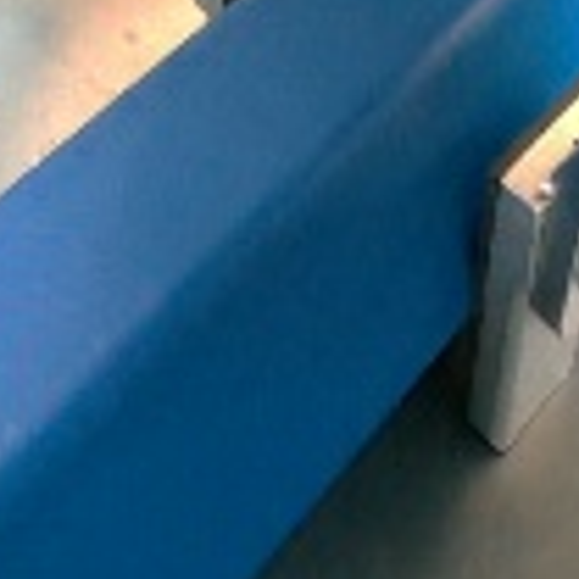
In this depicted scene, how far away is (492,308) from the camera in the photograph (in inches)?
5.07

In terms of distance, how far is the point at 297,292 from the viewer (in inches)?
4.45

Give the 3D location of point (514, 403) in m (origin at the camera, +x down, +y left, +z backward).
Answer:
(0.013, -0.034, -0.127)

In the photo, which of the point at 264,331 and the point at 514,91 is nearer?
the point at 264,331

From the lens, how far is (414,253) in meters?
0.13

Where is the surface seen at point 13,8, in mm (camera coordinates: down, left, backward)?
(-46, 60, -201)

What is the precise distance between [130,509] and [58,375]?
0.01m

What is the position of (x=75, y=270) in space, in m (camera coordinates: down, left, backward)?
(-0.001, 0.025, -0.105)

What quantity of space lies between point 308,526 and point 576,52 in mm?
72

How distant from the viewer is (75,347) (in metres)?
0.10

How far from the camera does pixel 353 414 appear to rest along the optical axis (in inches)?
4.98

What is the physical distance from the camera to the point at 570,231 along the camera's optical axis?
0.389ft

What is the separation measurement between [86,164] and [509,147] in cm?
5.8

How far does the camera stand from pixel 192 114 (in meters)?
0.12

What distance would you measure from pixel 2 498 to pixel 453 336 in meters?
0.08

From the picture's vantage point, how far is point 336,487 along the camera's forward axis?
0.13 meters

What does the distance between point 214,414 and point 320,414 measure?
0.02 meters

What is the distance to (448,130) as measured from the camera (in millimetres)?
126
